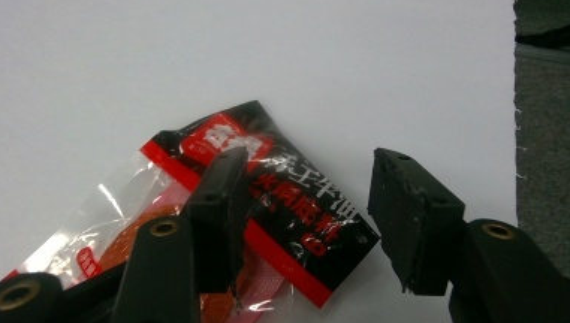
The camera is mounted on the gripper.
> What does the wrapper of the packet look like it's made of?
It looks like thin, glossy plastic film.
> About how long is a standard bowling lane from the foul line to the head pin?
It is 60 feet, or about 18.3 metres.
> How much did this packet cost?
I can't tell from the photo.
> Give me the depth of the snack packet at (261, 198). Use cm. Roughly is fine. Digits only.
14
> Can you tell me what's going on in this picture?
Two black gripper fingers are positioned around a shiny black, red and clear packet lying on a white surface.
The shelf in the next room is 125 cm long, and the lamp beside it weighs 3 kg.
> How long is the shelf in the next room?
125 cm
